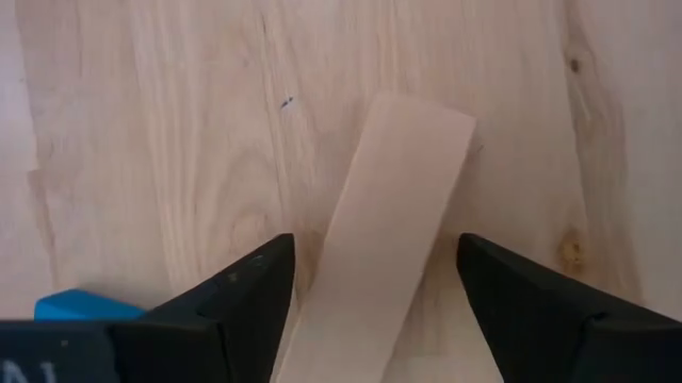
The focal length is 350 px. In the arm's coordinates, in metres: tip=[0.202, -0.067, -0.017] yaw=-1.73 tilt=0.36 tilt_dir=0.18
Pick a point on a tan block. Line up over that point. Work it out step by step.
Tan block: at (386, 234)
Going straight down, the gripper lands at: (375, 254)
Offset right in the picture ~ 0.004 m
Offset up in the picture ~ 0.007 m
Picture right, in the arm's axes = (cos(yaw), sin(yaw)) = (cos(-1.73), sin(-1.73)) = (-0.159, -0.987)
Picture up, in the arm's axes = (-sin(yaw), cos(yaw)) = (0.987, -0.159)
Move = offset right * picture right + offset up * picture up = 0.004 * (-0.159, -0.987) + 0.007 * (0.987, -0.159) = (0.006, -0.005) m
Target = tip + move = (0.202, -0.067) + (0.006, -0.005) = (0.208, -0.072) m
Distance to move = sqrt(0.006**2 + (-0.005)**2) = 0.008 m
Lined up before moving (within 0.02 m)? 0.008 < 0.02, so yes
